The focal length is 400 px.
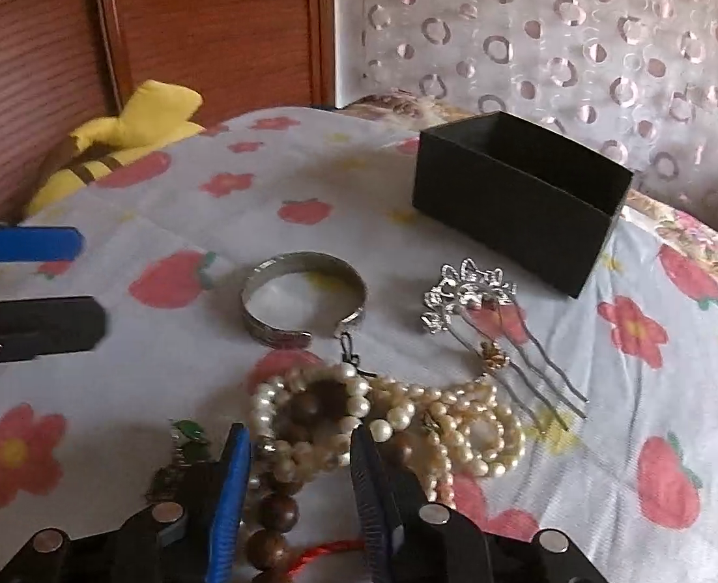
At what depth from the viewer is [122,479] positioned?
0.118m

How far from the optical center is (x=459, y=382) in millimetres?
166

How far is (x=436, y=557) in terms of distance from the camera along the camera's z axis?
0.060m

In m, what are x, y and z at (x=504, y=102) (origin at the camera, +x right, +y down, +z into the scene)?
(0.754, -0.956, 1.772)

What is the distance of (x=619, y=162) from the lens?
1.599 metres

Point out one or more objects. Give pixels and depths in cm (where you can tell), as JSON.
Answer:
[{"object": "silver hair comb", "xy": [481, 299], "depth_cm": 20.0}, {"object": "wooden headboard", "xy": [41, 15]}, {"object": "green pendant", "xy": [189, 430], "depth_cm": 12.8}, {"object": "silver bangle", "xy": [302, 299]}, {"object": "brown wooden bead bracelet", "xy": [290, 542]}, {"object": "yellow striped plush toy", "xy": [120, 139], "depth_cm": 55.3}]

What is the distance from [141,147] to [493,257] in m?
0.609

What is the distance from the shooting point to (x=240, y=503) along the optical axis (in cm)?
8.4

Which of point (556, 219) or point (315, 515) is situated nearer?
point (315, 515)

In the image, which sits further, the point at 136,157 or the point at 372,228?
the point at 136,157

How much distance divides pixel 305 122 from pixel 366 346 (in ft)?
1.058

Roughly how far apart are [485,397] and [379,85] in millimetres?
2256

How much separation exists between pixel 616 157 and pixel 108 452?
2.144 metres

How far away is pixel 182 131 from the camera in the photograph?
61.8cm

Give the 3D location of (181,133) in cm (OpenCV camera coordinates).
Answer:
(-29.8, -28.6, 61.7)

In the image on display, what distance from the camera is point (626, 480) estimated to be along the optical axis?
13.1 cm

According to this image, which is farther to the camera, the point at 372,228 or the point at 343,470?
the point at 372,228

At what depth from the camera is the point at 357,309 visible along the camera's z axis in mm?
181
